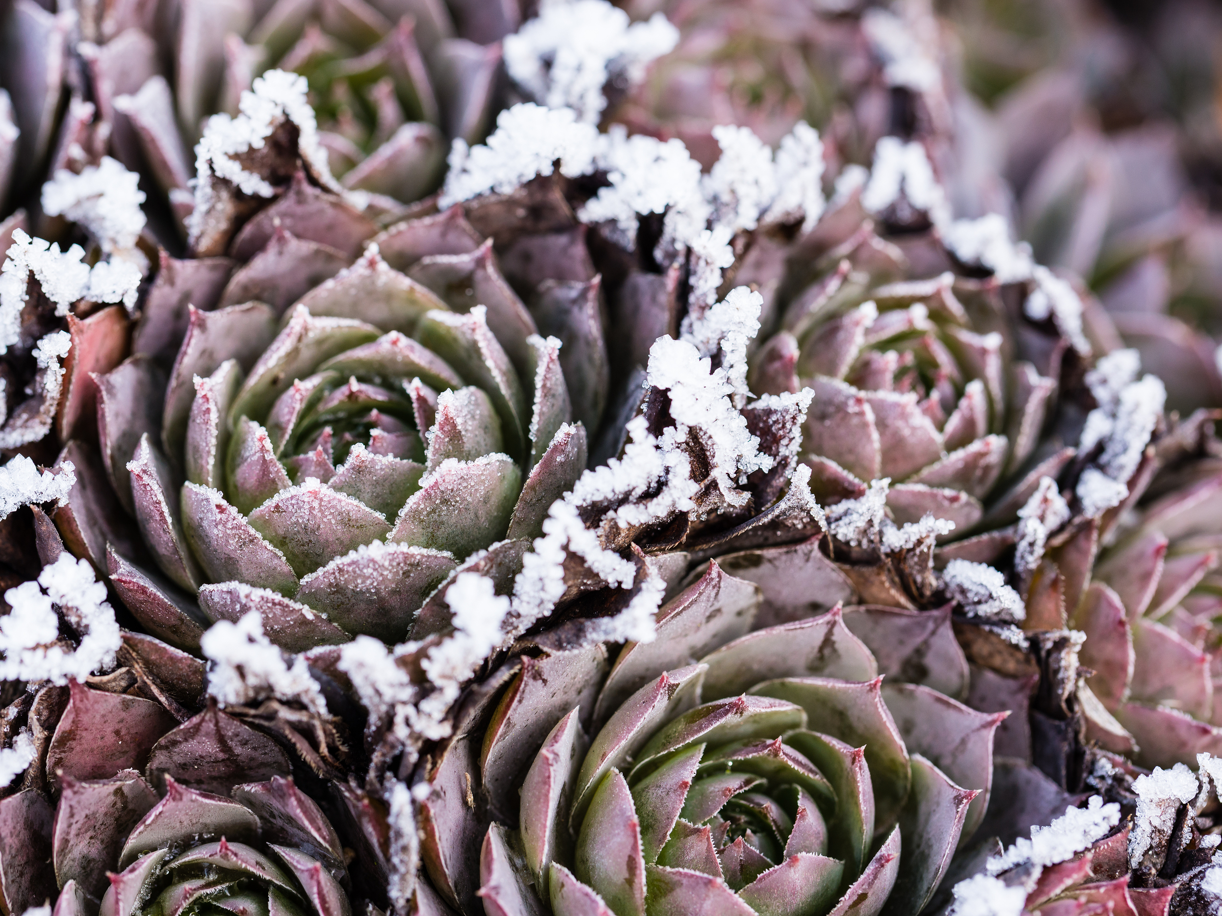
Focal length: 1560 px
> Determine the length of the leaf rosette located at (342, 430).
60 mm
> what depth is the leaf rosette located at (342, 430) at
166 mm
